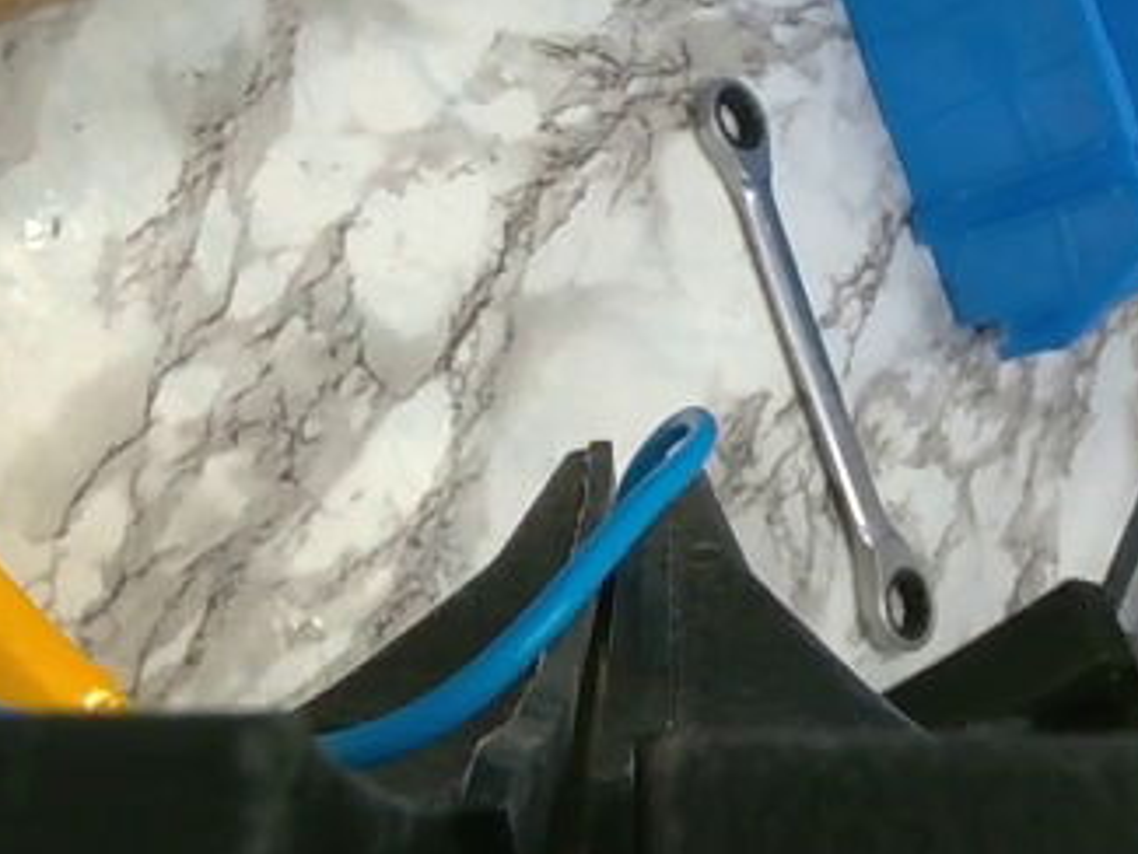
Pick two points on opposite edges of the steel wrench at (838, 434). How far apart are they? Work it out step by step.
Real size ≈ 23.4 cm
Edges: (719, 81), (910, 648)
Apparent size = √((910 - 719)² + (648 - 81)²) = 598 px
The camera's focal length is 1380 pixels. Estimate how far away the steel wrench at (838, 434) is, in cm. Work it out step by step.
Distance from the camera = focal length · real size / apparent size = 1380 · 23.4 / 598 = 54.0 cm
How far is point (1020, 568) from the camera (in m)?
0.612
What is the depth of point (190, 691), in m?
0.344
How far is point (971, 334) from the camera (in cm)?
62.5
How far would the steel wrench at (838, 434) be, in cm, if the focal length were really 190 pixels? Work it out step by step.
Distance from the camera = focal length · real size / apparent size = 190 · 23.4 / 598 = 7.4 cm
